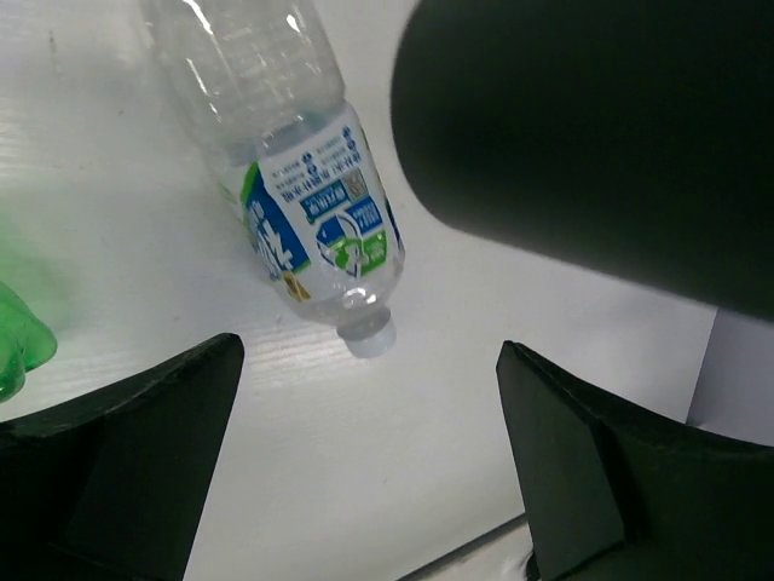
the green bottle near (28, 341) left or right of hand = left
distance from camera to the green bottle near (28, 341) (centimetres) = 17.5
